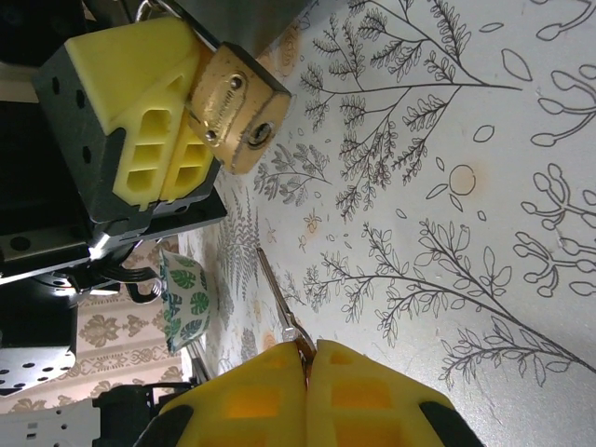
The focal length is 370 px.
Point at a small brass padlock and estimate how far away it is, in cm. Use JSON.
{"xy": [233, 107], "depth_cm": 10.3}
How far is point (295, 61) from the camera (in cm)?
19.2
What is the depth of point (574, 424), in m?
0.080
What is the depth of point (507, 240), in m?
0.091
